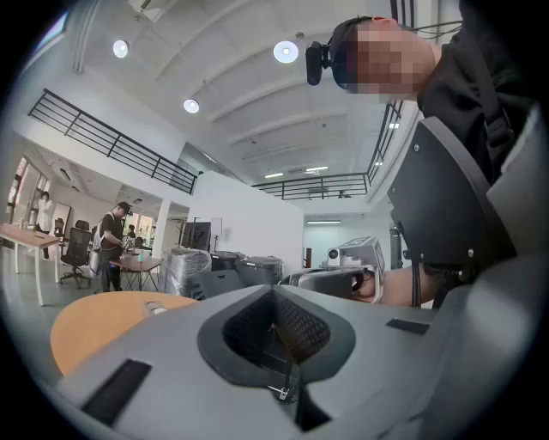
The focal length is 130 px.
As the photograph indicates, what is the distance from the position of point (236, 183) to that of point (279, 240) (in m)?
2.594

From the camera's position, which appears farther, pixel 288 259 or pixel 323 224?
pixel 323 224

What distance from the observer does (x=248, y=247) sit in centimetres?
357.5

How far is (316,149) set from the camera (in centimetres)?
688.8

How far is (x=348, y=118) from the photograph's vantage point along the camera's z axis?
443.4cm

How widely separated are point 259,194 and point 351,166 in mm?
6403

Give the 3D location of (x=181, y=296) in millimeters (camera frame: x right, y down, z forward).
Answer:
(-989, 863, 1072)

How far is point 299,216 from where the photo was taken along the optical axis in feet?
10.626

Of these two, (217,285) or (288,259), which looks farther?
(288,259)

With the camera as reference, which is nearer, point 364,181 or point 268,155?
point 364,181

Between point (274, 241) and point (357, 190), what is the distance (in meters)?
4.141

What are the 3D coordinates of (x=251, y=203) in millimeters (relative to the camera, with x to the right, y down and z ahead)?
(-692, -399, 3934)

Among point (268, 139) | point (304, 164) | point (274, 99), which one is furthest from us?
point (304, 164)

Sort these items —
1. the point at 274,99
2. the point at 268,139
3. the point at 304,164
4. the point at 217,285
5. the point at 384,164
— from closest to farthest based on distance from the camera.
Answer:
the point at 217,285
the point at 384,164
the point at 274,99
the point at 268,139
the point at 304,164

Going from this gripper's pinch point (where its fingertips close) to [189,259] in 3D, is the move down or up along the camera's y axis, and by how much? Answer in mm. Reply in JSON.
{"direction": "down", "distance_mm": 610}

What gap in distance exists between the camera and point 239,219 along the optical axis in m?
3.951

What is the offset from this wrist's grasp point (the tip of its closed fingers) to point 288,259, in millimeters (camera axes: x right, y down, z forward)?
(344, 1016, 2937)

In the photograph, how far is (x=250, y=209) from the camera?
3.899 metres

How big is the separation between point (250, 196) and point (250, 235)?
1.234m

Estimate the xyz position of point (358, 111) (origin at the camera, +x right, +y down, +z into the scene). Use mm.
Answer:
(3570, -4419, 3963)

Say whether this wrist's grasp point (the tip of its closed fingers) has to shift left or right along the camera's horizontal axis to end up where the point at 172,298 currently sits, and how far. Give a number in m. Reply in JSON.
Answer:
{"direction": "left", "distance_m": 1.030}

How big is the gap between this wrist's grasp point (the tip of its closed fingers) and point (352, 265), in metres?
0.197

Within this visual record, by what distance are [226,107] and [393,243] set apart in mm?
10070

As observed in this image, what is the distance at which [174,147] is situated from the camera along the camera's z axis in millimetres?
4593

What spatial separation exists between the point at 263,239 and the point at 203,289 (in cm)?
227.2

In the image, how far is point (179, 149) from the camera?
4.840m

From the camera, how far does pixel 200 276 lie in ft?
4.476
